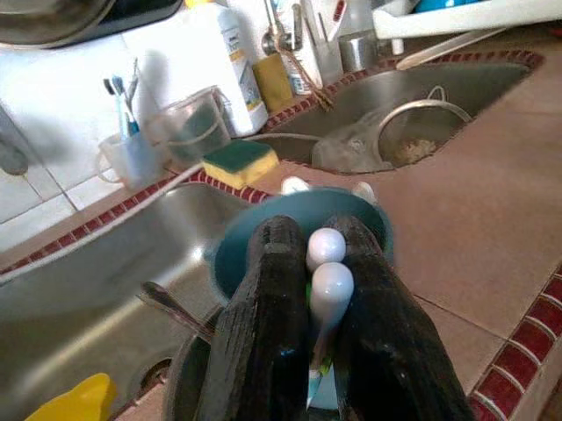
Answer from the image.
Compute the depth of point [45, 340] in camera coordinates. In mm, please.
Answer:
Roughly 481 mm.
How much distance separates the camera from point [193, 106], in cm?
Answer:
Roughly 50.2 cm.
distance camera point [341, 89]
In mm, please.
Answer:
Roughly 710 mm.
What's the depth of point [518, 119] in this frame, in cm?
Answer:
Roughly 37.4 cm.
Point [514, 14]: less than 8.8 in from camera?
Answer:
No.
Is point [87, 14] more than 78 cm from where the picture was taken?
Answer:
No.
